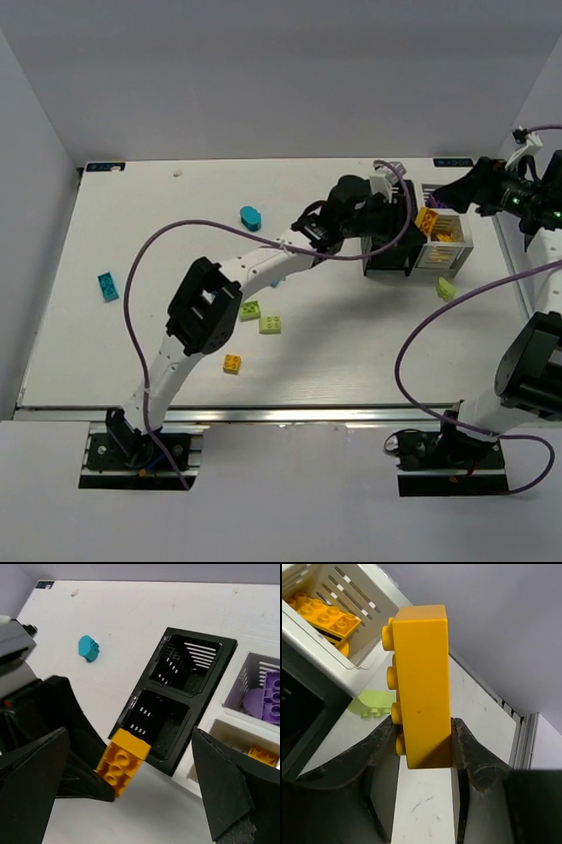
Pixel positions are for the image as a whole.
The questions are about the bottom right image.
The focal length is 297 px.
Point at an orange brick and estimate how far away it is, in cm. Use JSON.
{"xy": [421, 684], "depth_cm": 11.0}
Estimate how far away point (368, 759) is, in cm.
9.0
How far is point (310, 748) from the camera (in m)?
0.164
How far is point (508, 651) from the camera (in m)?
0.511
